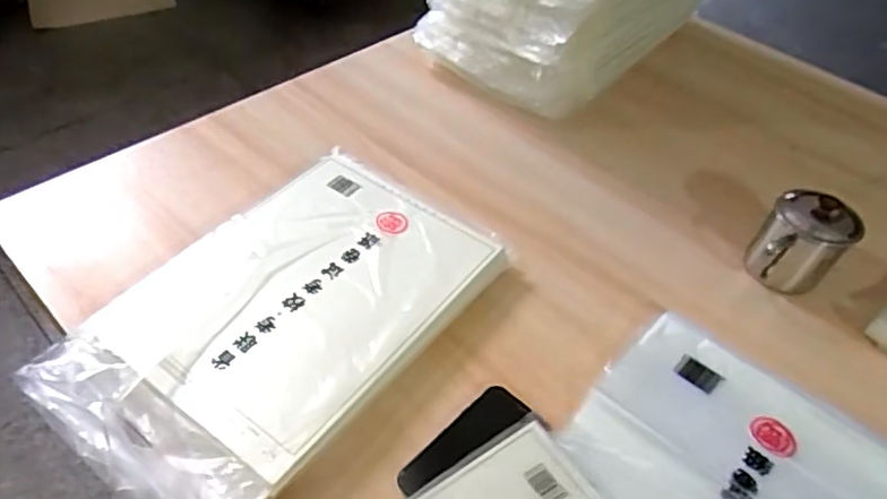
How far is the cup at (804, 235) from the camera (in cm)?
74.4
